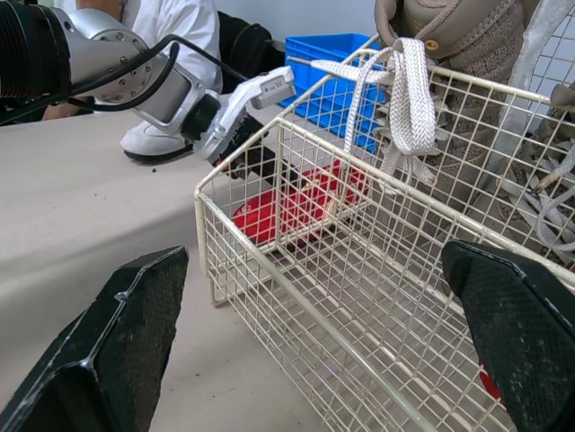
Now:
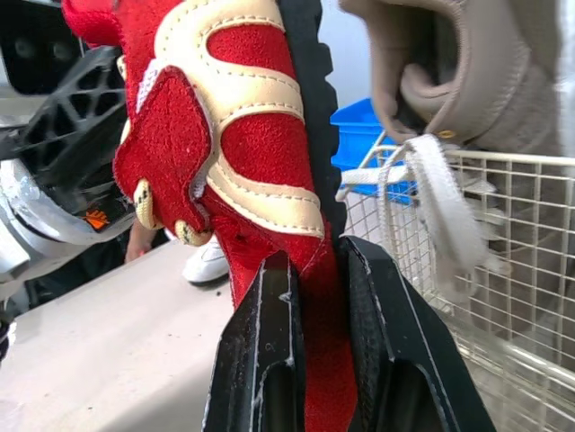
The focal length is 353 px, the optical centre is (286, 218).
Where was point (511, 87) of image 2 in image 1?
[497, 14]
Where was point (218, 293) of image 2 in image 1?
[154, 170]
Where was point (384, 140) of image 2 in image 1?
[371, 44]
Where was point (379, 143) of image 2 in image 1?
[366, 46]
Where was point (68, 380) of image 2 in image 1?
out of view
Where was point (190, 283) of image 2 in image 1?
[127, 153]
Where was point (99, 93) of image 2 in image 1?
out of view
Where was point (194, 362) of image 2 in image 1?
[120, 222]
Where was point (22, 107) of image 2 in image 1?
out of view
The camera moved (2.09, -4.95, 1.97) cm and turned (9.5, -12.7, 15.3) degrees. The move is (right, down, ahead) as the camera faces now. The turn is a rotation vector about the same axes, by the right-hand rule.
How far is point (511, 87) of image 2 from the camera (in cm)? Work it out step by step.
Match in image 1: (497, 14)
Lens distortion: small
Without the rotation = (497, 14) rotated by (-9.5, 12.7, -15.3) degrees = (530, 3)
Shift in y = 3 - 87 = -84 px
Pixels from centre = 3 - 218 = -215 px
Depth = (focal length * move down - pixels from centre * move ahead) / shift = (353 * (-4.95) - (-215) * 1.97) / (-84) = (-1747.35 - (-423.55)) / (-84) = -1323.8 / (-84) = 15.8 cm
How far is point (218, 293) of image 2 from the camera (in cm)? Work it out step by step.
Match in image 1: (154, 170)
Lens distortion: small
Without the rotation = (154, 170) rotated by (-9.5, 12.7, -15.3) degrees = (237, 254)
Shift in y = 254 - 293 = -39 px
Pixels from centre = 254 - 218 = 36 px
Depth = (focal length * move down - pixels from centre * move ahead) / shift = (353 * (-4.95) - 36 * 1.97) / (-39) = (-1747.35 - 70.92) / (-39) = -1818.27 / (-39) = 46.6 cm
